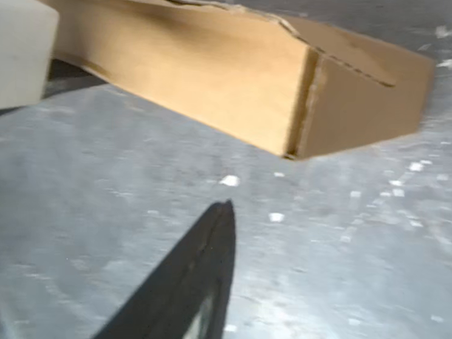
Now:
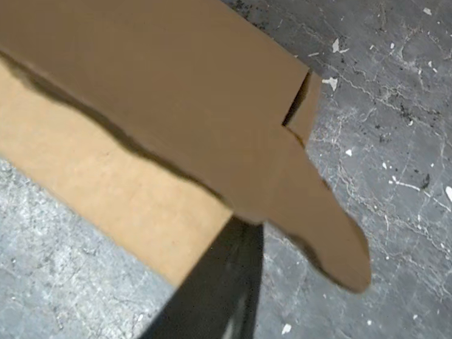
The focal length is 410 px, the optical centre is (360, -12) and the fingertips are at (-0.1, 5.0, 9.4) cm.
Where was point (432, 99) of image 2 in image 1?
out of view
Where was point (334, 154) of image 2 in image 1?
out of view
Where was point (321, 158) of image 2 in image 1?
out of view
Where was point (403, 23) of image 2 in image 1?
out of view
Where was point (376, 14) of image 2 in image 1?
out of view
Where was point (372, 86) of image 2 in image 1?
out of view
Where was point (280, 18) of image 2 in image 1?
[387, 30]
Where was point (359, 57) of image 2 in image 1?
out of view
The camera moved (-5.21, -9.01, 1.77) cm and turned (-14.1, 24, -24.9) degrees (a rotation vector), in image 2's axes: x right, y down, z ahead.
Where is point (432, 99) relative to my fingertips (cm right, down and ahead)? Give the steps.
Same point in image 1: out of view, so can't triangulate
Depth ≈ 30.4 cm
Right of the camera ≈ 5.3 cm
Down from the camera ≈ 7.7 cm
From the fingertips = (right, down, depth) − fingertips = (5.3, 7.7, 30.4) − (-0.1, 5.0, 9.4) = (5.4, 2.7, 21.0) cm
Between the fingers? no
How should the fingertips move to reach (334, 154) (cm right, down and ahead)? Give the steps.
Same point in image 1: out of view, so can't triangulate
Depth ≈ 28.3 cm
Right of the camera ≈ -1.8 cm
Down from the camera ≈ 10.7 cm
From the fingertips = (right, down, depth) − fingertips = (-1.8, 10.7, 28.3) − (-0.1, 5.0, 9.4) = (-1.7, 5.7, 18.9) cm
Between the fingers? no
